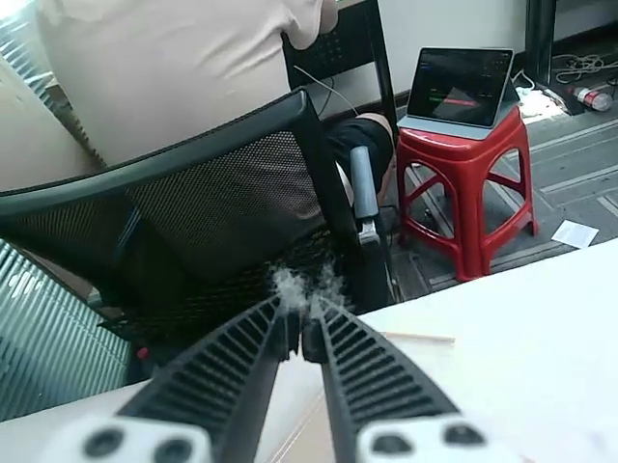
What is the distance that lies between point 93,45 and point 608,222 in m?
1.277

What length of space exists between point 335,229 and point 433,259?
0.728 metres

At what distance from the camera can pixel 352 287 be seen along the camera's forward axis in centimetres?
65.4

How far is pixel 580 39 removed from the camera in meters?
1.749

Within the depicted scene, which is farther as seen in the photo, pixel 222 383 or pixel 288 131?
pixel 288 131

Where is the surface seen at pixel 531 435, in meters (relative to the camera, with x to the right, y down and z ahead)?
(0.162, 0.150, 0.312)

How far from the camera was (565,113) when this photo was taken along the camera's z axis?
1.534 metres

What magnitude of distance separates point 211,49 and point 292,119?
245 mm

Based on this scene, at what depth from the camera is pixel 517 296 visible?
1.278 ft

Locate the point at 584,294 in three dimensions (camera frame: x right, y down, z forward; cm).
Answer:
(23.6, 5.8, 37.0)

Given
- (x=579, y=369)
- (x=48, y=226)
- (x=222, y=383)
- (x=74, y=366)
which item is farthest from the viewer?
(x=74, y=366)

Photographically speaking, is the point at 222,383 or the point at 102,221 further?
the point at 102,221

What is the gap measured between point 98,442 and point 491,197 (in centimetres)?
142.1

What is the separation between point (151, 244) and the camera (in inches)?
21.96

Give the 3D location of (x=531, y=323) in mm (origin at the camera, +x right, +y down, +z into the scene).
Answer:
(191, 82, 369)

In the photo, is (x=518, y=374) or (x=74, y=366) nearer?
(x=518, y=374)

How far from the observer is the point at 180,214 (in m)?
0.519

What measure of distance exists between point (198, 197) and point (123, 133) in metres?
0.211

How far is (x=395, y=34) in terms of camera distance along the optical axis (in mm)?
1618

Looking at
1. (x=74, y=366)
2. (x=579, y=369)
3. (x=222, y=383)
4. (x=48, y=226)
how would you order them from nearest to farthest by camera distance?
(x=222, y=383) < (x=579, y=369) < (x=48, y=226) < (x=74, y=366)

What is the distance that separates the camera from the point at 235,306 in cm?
66.3

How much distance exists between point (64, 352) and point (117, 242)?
51.3cm

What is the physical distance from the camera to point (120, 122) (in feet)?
1.995
